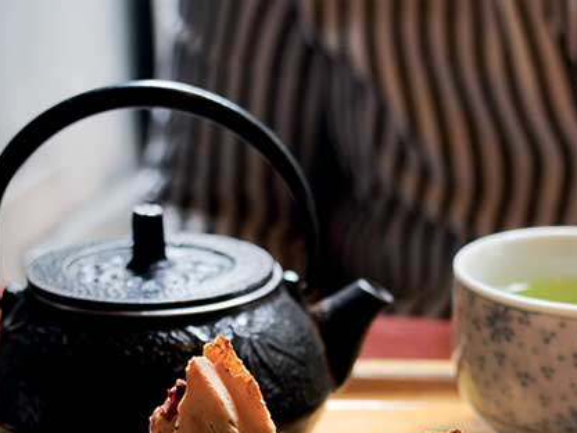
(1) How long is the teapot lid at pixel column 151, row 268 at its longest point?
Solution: around 9.4 centimeters
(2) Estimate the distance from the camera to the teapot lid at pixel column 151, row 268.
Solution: around 71.6 centimeters
